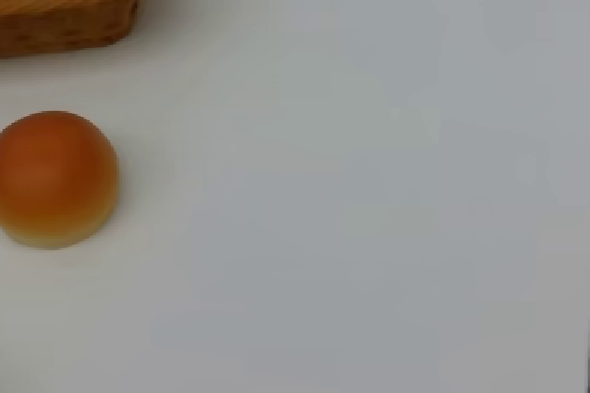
1. On which side, left or right, of the fingers is the peach-like fruit?
Left.
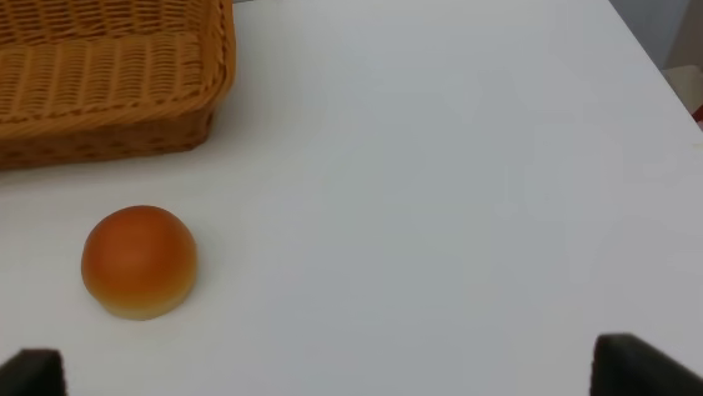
2. On which side, left or right, of the fingers is the orange-tan basket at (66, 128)?
Left.
